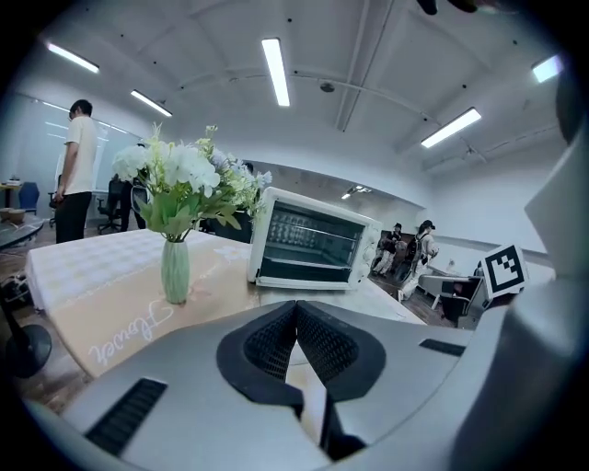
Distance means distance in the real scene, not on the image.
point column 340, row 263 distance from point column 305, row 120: 4.09 m
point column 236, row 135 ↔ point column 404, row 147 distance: 4.70 m
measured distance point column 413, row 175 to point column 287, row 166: 3.77 m
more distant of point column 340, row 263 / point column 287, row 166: point column 287, row 166
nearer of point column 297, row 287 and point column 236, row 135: point column 297, row 287
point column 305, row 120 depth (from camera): 3.10 m
